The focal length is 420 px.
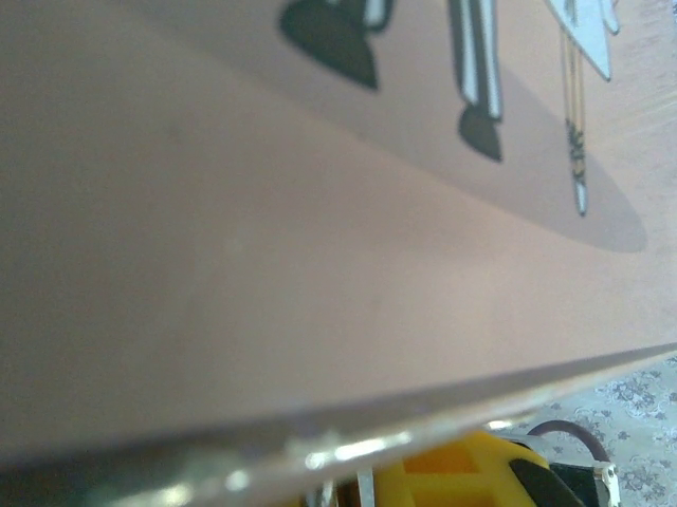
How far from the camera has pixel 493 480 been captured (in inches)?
2.19

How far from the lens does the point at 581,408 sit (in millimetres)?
590

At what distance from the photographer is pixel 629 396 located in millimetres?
574

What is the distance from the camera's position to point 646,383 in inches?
22.47

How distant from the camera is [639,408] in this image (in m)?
0.567

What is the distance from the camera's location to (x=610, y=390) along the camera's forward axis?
0.584 m

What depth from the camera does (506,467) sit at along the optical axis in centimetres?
5.8

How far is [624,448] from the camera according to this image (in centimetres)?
56.0
